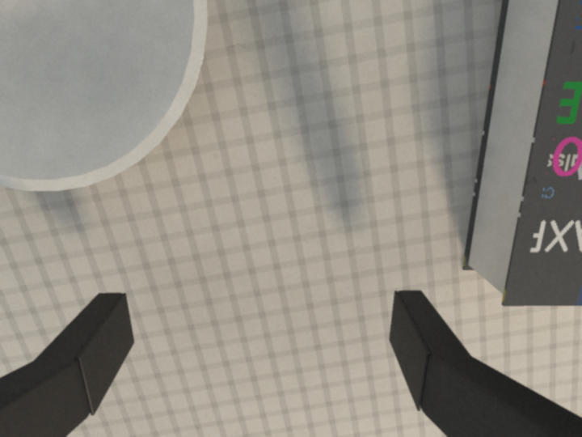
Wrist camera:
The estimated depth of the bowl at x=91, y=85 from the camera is 112 mm.
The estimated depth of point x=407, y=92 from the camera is 119 mm.
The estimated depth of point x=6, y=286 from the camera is 134 mm.
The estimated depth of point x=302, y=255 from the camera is 133 mm.
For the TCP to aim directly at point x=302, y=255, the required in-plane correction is 14 mm to the right and 12 mm up.
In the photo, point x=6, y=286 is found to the left of the gripper.
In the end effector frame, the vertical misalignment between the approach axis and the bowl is 68 mm up.
